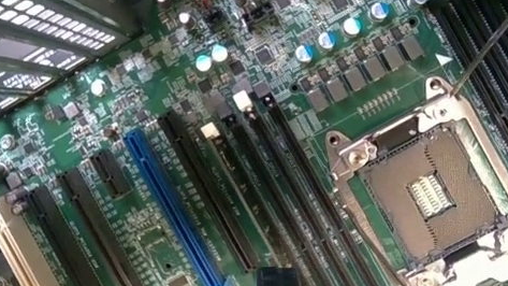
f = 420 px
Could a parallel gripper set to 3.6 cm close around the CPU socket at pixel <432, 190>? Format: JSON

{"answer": false}

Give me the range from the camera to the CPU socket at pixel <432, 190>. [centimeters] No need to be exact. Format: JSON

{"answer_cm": 21}

